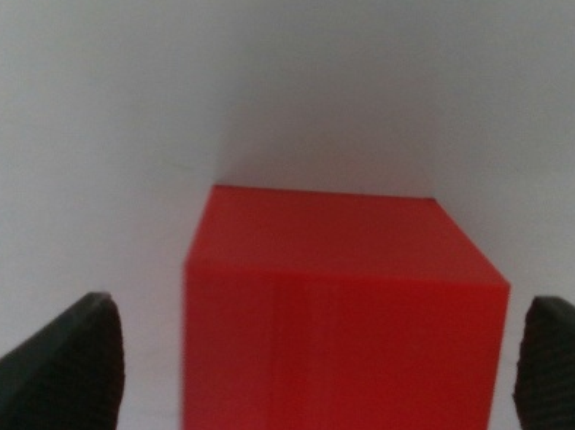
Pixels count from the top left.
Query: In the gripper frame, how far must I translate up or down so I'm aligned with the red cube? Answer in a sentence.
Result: In the end effector frame, the vertical misalignment between the approach axis and the red cube is 16 mm up.
